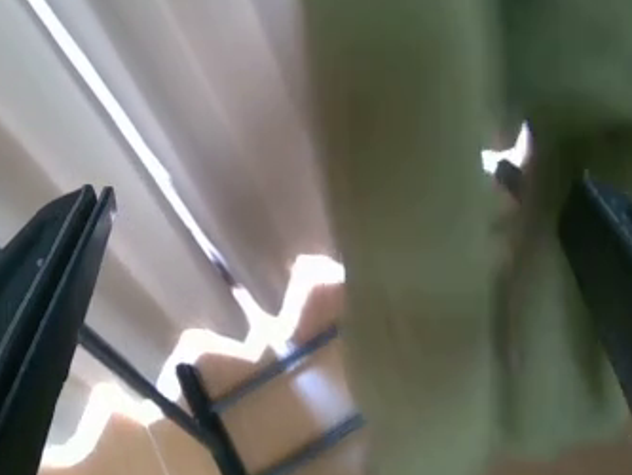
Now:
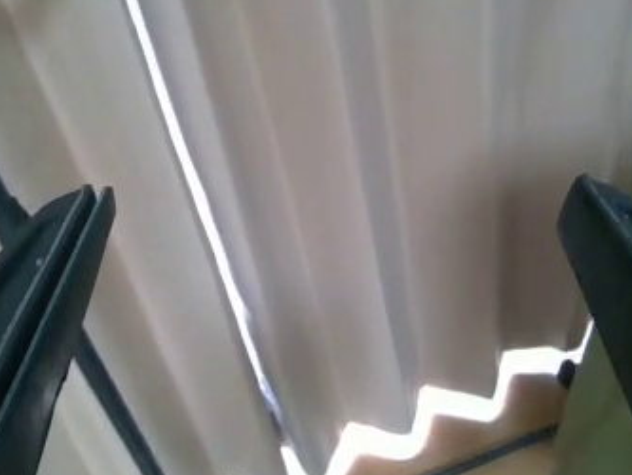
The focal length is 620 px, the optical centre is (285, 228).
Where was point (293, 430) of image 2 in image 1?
[240, 273]
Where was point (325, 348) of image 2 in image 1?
[257, 190]
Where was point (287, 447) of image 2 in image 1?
[239, 289]
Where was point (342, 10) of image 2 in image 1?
out of view
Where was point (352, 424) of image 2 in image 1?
[301, 256]
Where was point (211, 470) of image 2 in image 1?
[171, 325]
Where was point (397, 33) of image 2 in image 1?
out of view
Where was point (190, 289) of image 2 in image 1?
[96, 158]
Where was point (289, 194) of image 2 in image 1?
[177, 34]
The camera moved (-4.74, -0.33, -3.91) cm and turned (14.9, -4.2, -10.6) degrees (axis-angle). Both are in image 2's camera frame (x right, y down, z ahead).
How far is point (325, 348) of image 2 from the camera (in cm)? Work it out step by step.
In image 1: (257, 190)
Lens distortion: small
Corrected for the turn = (257, 190) rotated by (-14.9, 4.2, 10.6) degrees = (295, 352)
Parallax in x = 295 - 325 = -30 px
Pixels from centre = 295 - 285 = 10 px
Depth = (focal length · move right - pixels from centre · move ahead) / parallax = (620 · (-4.74) - 10 · (-3.91)) / (-30) = (-2938.8 - (-39.1)) / (-30) = -2899.7 / (-30) = 96.7 cm
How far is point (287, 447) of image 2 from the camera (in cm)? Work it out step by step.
In image 1: (239, 289)
Lens distortion: small
Corrected for the turn = (239, 289) rotated by (-14.9, 4.2, 10.6) degrees = (257, 453)
Parallax in x = 257 - 287 = -30 px
Pixels from centre = 257 - 285 = -28 px
Depth = (focal length · move right - pixels from centre · move ahead) / parallax = (620 · (-4.74) - (-28) · (-3.91)) / (-30) = (-2938.8 - 109.48) / (-30) = -3048.28 / (-30) = 101.6 cm
